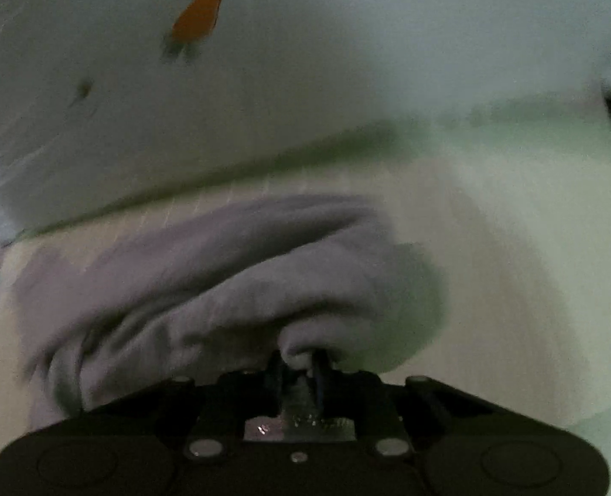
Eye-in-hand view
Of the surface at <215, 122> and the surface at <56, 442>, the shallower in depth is the surface at <56, 442>.
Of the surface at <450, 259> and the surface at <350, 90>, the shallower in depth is the surface at <450, 259>.
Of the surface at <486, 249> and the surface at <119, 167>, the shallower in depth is the surface at <486, 249>.
